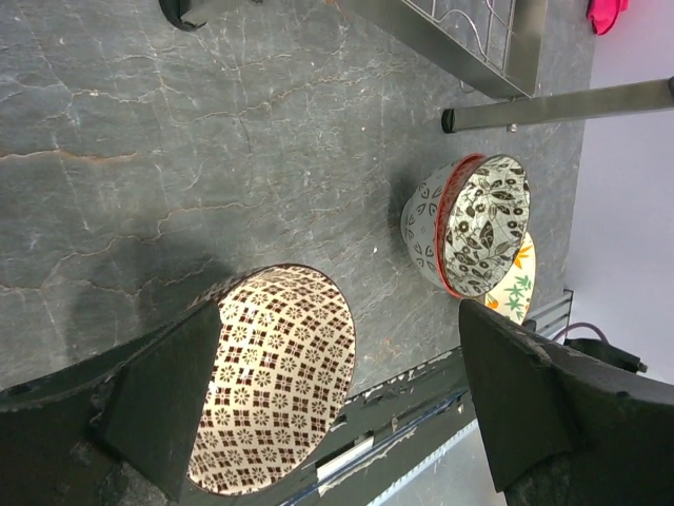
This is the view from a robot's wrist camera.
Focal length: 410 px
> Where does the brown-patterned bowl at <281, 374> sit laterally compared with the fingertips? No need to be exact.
left by 4 centimetres
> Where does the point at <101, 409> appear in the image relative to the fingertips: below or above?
below
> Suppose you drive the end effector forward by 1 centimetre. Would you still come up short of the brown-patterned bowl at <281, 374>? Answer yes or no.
yes
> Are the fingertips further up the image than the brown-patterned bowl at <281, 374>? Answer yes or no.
yes
